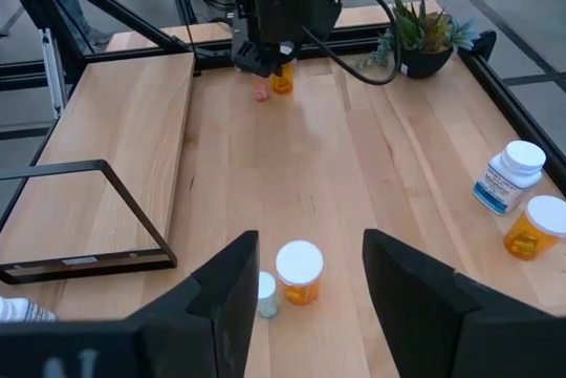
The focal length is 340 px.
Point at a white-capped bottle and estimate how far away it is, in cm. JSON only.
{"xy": [512, 174], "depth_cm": 37.4}
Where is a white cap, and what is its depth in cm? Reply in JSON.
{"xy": [551, 213], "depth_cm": 33.8}
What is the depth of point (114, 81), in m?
0.580
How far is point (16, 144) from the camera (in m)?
1.880
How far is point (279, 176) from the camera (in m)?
0.481
